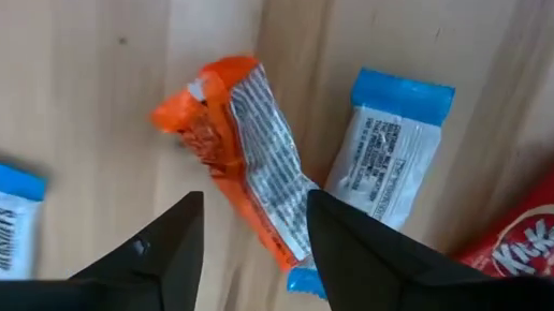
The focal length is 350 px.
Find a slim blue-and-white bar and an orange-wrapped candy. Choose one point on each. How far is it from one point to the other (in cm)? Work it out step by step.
Slim blue-and-white bar: pixel (385, 149), depth ≈ 12.0 cm
Orange-wrapped candy: pixel (241, 169), depth ≈ 11.5 cm
Difference across the image ≈ 5.1 cm
Depth difference = 12.0 - 11.5 = 0.5 cm
Straight-line distance = √(difference across the image² + depth difference²) = √(5.1² + 0.5²) = 5.1 cm
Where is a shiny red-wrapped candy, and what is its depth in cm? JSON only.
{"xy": [534, 240], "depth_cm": 11.9}
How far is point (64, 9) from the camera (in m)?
0.126
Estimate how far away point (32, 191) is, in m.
0.148
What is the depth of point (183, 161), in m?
0.141
